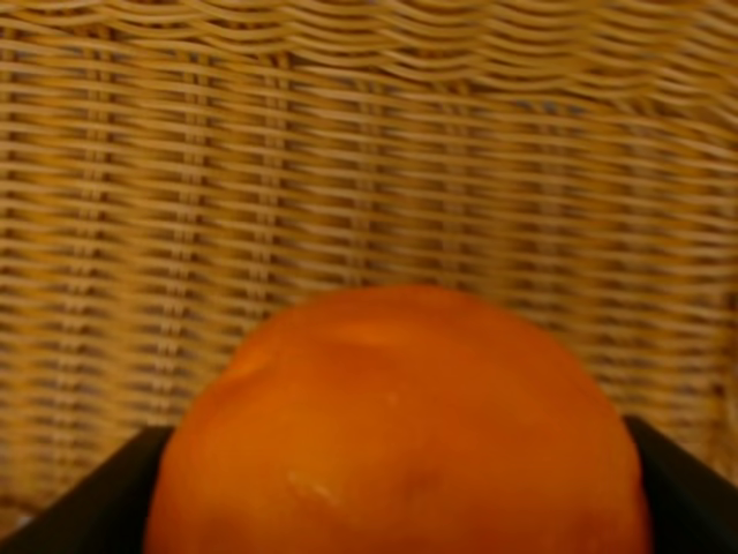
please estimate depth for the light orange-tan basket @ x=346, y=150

Depth: 18.4 cm.

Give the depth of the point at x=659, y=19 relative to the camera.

Around 17.3 cm.

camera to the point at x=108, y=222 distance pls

The point at x=108, y=222 sits about 18.7 cm away.

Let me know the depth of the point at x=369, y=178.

Maybe 18.5 cm.

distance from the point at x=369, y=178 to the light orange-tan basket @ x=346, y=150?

It comes to 0.9 cm.

